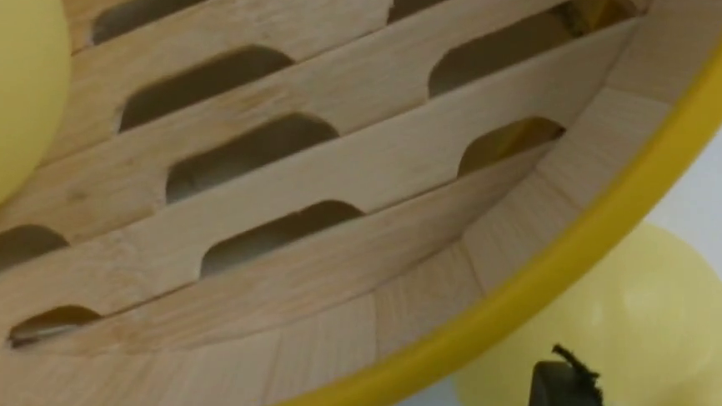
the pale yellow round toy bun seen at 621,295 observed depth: 0.128m.
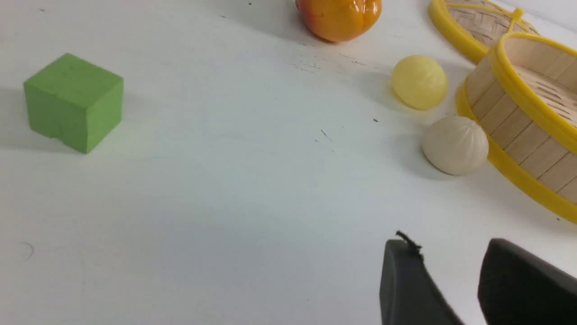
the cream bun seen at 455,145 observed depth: 0.316m.
